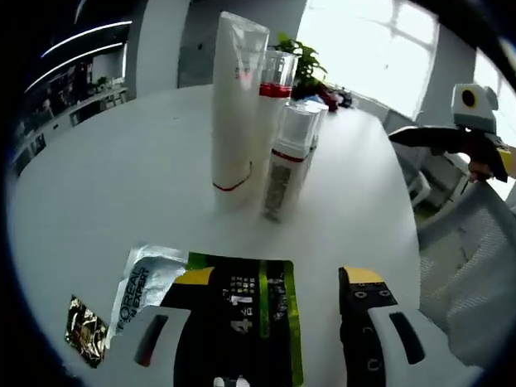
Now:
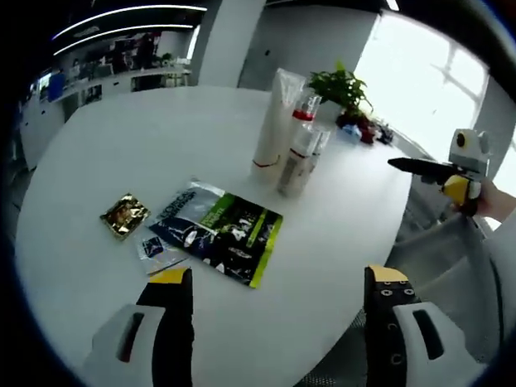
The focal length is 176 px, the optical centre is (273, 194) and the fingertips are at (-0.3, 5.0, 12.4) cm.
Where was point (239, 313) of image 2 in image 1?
out of view
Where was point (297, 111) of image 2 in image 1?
[265, 86]
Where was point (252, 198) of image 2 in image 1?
[232, 247]
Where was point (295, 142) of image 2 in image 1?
[278, 139]
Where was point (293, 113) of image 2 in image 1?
[260, 90]
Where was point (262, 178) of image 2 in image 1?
[231, 203]
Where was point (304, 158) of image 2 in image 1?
[301, 162]
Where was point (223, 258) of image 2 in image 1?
[239, 371]
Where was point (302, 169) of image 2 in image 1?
[299, 178]
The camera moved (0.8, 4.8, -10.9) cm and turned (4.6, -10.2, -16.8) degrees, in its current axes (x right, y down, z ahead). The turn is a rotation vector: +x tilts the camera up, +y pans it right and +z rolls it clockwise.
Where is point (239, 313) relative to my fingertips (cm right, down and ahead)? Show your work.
Same point in image 1: out of view, so can't triangulate
Depth: about 14.1 cm
Right of the camera: about -3.3 cm
Down from the camera: about 11.6 cm
Offset = (right, down, depth) - fingertips = (-3.3, 11.6, 14.1) - (-0.3, 5.0, 12.4) = (-3.0, 6.6, 1.7) cm
Would closing now pinch that exact spot? no
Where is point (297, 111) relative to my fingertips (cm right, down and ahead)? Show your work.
Same point in image 1: (265, 86)
Lens distortion: large, but it has little effect on this depth
Without the rotation = (265, 86) rotated by (-4.6, 10.2, 16.8) degrees = (325, 109)
Disparity in x = 325 - 297 = 28 px
Pixels from centre = 325 - 273 = 52 px
Depth = (focal length * move right - pixels from centre * move ahead) / disparity = (176 * 0.8 - 52 * (-10.9)) / 28 = (140.8 - (-566.8)) / 28 = 707.6 / 28 = 25.3 cm
Right of the camera: about 3.8 cm
Down from the camera: about -13.2 cm
Offset = (right, down, depth) - fingertips = (3.8, -13.2, 25.3) - (-0.3, 5.0, 12.4) = (4.1, -18.2, 12.9) cm
Would closing now pinch that exact spot? no
